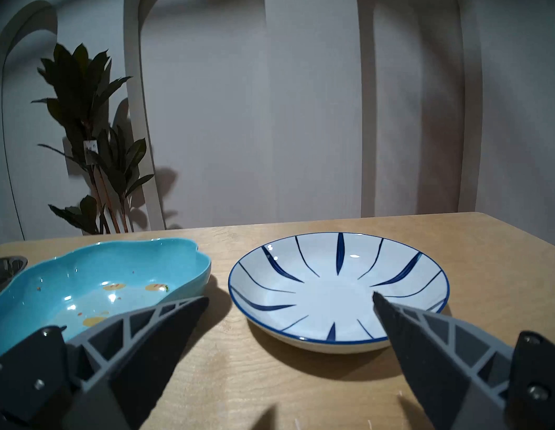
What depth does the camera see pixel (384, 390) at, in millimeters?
151
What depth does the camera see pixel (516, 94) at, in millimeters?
1332
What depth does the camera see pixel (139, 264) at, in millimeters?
313
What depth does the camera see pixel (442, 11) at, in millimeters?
1399
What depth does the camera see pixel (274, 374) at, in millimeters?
175
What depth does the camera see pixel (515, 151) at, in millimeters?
1419
